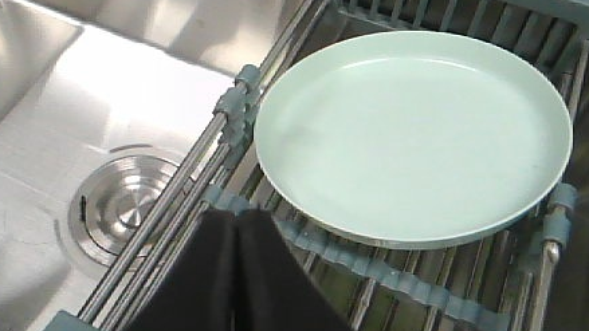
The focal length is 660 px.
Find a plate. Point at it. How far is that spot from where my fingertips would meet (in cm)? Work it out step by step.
Where the fingertips would meet: pixel (240, 263), depth ≈ 12.0 cm
Plate: pixel (413, 134), depth ≈ 41.9 cm
Ahead = object depth − fingertip depth = 41.9 − 12.0 = 29.9 cm
Right of the fingertips ≈ 10.9 cm
Down from the fingertips ≈ -0.7 cm
Straight-line distance = √(ahead² + right² + down²) = √(29.9² + 10.9² + (-0.7)²) = 31.8 cm
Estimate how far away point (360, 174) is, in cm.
40.2
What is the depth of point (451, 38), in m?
0.451
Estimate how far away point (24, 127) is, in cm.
61.0
